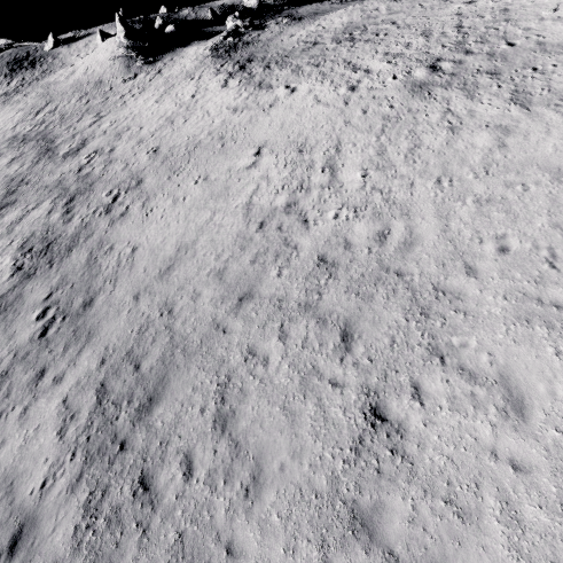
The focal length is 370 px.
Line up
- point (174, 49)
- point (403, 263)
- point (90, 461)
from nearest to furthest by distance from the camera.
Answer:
point (90, 461) < point (403, 263) < point (174, 49)

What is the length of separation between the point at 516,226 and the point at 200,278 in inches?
430

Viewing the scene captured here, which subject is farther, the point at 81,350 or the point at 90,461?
the point at 81,350

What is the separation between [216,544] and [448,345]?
6.88 metres

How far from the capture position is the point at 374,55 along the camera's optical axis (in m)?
24.1

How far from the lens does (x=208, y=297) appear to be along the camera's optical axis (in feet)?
43.7

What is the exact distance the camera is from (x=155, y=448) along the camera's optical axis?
9732mm

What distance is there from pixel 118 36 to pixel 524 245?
55.8 m

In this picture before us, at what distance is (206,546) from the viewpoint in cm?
782

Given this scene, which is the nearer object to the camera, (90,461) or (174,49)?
(90,461)

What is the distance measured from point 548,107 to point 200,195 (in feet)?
51.5

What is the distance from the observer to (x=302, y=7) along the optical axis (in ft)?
231

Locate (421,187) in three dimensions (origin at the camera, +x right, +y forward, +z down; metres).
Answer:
(5.39, 13.76, -3.63)

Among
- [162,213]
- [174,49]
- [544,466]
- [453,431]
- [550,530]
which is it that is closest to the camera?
[550,530]

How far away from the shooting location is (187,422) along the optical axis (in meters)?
10.0

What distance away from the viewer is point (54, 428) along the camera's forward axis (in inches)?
434

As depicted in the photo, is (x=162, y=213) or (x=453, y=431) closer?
(x=453, y=431)

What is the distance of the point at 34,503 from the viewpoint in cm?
953

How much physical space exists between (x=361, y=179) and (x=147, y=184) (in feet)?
40.4

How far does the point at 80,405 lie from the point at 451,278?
11.7 m

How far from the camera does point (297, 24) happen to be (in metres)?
40.2

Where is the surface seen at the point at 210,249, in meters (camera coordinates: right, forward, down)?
(-2.91, 15.22, -1.36)

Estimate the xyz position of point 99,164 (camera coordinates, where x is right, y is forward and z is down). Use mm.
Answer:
(-12249, 24759, -7943)
